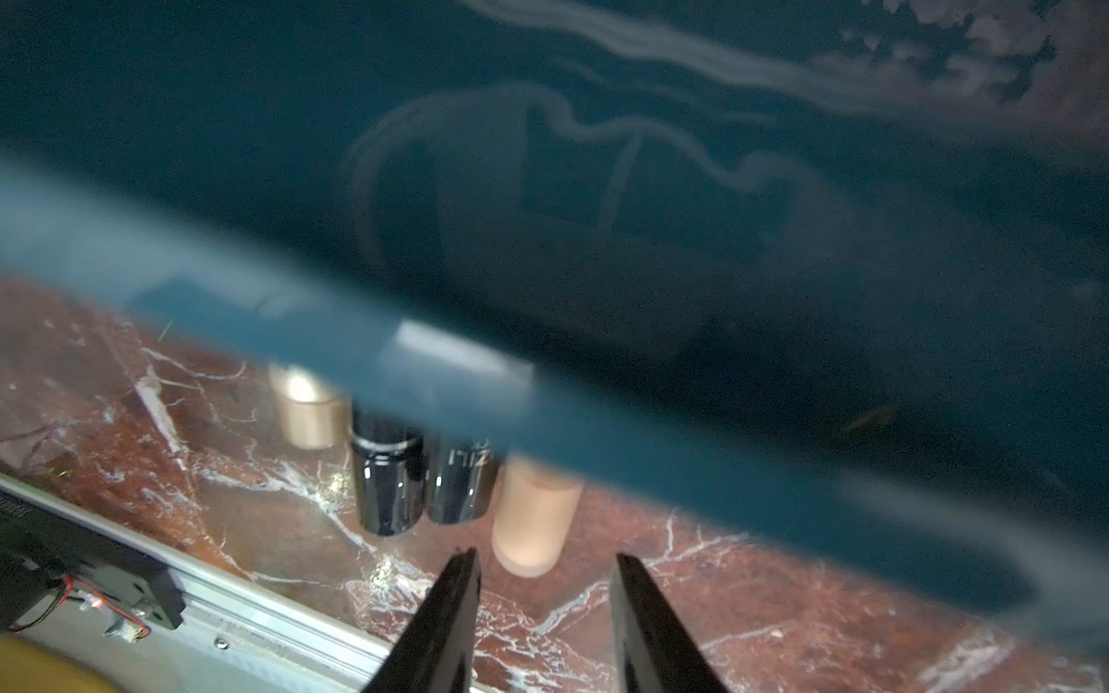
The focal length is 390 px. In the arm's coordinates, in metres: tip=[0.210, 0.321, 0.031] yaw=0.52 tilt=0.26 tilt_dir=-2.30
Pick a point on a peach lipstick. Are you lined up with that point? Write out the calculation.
Peach lipstick: at (535, 521)
Spot straight below the gripper: (552, 543)
Error right in the picture ≈ -0.005 m
Error up in the picture ≈ 0.006 m
Picture right, in the arm's axes = (cos(yaw), sin(yaw)) = (cos(0.52), sin(0.52)) = (0.868, 0.497)
Picture up, in the arm's axes = (-sin(yaw), cos(yaw)) = (-0.497, 0.868)
Move = error right × picture right + error up × picture up = -0.005 × (0.868, 0.497) + 0.006 × (-0.497, 0.868) = (-0.007, 0.003) m
Target = tip + move = (0.210, 0.321) + (-0.007, 0.003) = (0.203, 0.324) m
Length of the move = √((-0.007)² + 0.003²) = 0.008 m
Lined up (within 0.02 m)? 0.008 < 0.02, so yes
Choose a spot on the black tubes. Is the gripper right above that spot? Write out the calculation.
Black tubes: at (420, 480)
Spot straight below the gripper: (552, 543)
Error right in the picture ≈ -0.038 m
Error up in the picture ≈ 0.009 m
Picture right, in the arm's axes = (cos(yaw), sin(yaw)) = (cos(0.52), sin(0.52)) = (0.868, 0.497)
Picture up, in the arm's axes = (-sin(yaw), cos(yaw)) = (-0.497, 0.868)
Move = error right × picture right + error up × picture up = -0.038 × (0.868, 0.497) + 0.009 × (-0.497, 0.868) = (-0.037, -0.011) m
Target = tip + move = (0.210, 0.321) + (-0.037, -0.011) = (0.173, 0.310) m
Length of the move = √((-0.037)² + (-0.011)²) = 0.039 m
Lined up (within 0.02 m)? 0.039 ≥ 0.02, so no
